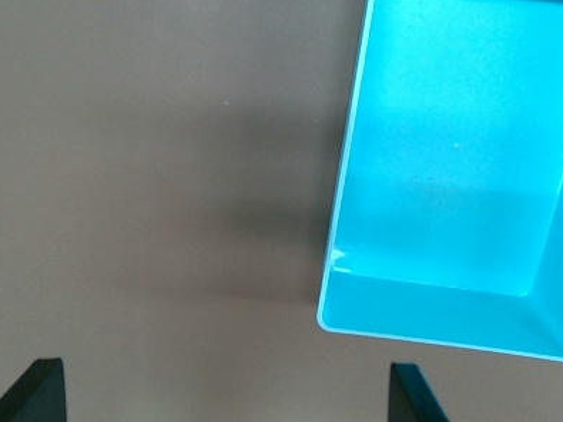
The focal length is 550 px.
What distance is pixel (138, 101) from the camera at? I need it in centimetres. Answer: About 53.5 cm
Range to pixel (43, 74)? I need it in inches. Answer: About 20.8 in
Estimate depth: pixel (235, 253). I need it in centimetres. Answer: About 58.7 cm
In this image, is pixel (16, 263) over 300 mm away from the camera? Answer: Yes
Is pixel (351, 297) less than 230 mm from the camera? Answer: No
